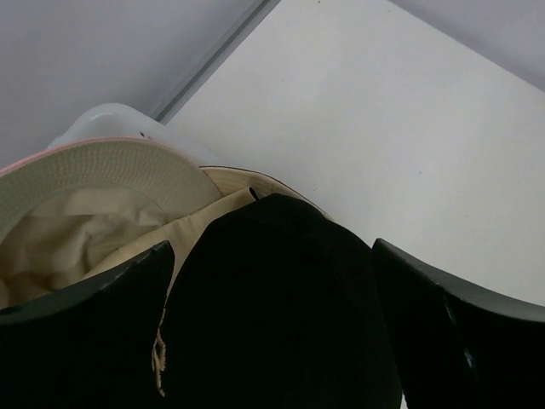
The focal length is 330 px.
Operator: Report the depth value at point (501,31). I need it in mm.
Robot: 467 millimetres
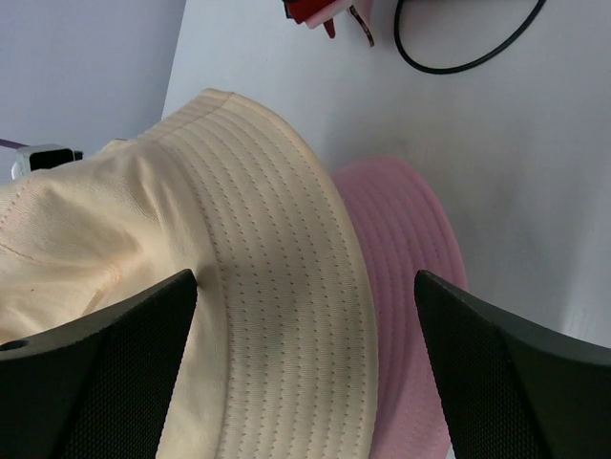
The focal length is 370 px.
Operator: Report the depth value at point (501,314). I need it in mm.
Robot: 95 millimetres
